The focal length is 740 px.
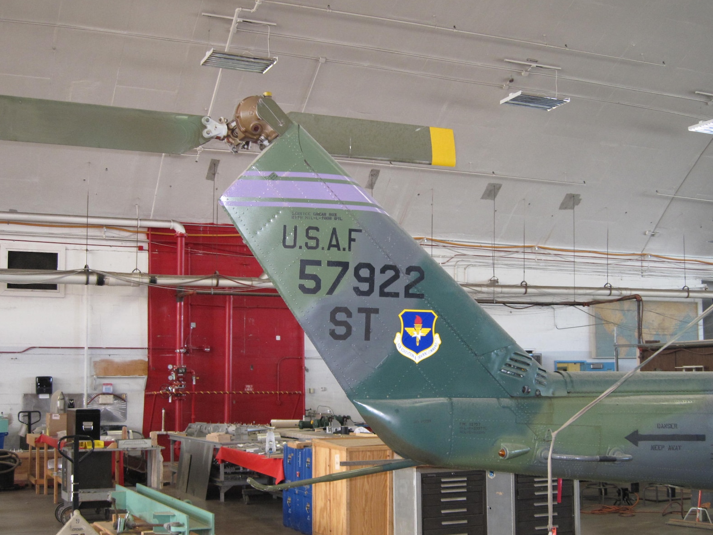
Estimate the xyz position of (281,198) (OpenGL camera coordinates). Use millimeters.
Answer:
(-346, 320, -3473)

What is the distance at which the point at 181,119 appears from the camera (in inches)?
125

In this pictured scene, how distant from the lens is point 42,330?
12.6 meters

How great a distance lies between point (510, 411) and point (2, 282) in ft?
34.3

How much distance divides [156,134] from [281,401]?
10978 millimetres

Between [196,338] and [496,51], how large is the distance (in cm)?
709

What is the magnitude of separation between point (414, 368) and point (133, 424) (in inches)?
404

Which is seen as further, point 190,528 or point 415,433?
point 190,528

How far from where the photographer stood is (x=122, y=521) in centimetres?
734

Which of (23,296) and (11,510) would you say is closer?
(11,510)

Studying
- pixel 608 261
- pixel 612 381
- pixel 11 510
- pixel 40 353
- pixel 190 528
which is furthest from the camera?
pixel 608 261

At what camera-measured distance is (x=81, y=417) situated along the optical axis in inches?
336

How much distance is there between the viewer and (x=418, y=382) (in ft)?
12.0

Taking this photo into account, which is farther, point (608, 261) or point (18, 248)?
point (608, 261)

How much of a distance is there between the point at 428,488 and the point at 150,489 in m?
3.76

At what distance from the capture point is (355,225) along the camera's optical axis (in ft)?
11.8

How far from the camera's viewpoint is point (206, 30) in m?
9.76

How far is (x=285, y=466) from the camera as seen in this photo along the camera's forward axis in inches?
318

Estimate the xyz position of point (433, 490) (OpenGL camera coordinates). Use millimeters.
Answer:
(643, -1857, -6113)

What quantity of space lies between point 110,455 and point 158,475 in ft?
5.63

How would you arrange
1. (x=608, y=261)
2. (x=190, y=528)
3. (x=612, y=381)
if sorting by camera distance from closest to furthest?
(x=612, y=381) < (x=190, y=528) < (x=608, y=261)

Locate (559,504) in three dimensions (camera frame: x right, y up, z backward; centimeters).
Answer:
(183, -214, -657)

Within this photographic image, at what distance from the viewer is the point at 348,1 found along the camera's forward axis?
953 centimetres
